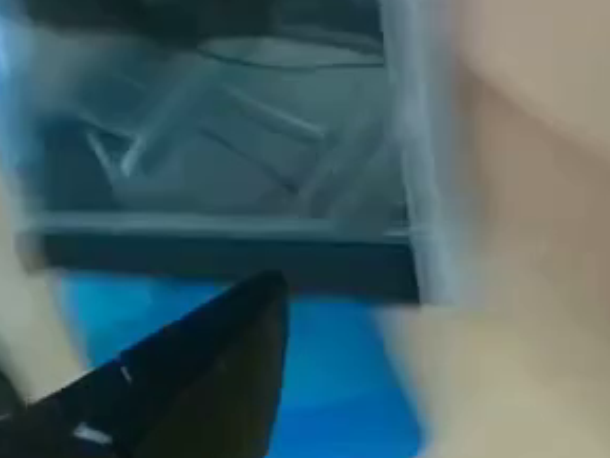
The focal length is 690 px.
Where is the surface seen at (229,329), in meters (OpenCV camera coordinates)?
(-0.009, 0.012, 0.086)

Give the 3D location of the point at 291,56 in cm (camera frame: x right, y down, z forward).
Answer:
(-0.2, -3.6, 14.5)

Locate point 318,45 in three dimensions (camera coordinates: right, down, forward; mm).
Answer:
(3, -37, 139)

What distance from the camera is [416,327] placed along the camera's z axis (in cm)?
14.4

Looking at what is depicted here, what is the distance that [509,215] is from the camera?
0.12 metres

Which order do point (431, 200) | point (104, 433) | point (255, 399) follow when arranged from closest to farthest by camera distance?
point (104, 433), point (255, 399), point (431, 200)

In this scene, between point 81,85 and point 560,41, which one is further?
point 81,85

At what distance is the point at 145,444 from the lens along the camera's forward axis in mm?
64

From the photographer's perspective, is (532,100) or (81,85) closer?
(532,100)

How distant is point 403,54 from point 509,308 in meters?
0.05

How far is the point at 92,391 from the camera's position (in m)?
0.07

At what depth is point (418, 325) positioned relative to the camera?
0.469 ft

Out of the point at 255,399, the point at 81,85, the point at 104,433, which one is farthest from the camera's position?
the point at 81,85

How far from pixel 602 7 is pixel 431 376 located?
8.3 cm

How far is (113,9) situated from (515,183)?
12.1 centimetres

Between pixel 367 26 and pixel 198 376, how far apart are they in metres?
0.08

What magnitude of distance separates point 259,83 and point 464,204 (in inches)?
2.25

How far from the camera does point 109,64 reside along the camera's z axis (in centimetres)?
19.5

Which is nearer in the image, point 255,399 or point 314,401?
point 255,399

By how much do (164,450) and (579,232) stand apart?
74 millimetres

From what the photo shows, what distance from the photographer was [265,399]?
0.10m

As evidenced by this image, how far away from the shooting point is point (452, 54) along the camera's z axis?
0.382 ft

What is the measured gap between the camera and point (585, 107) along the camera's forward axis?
101 mm
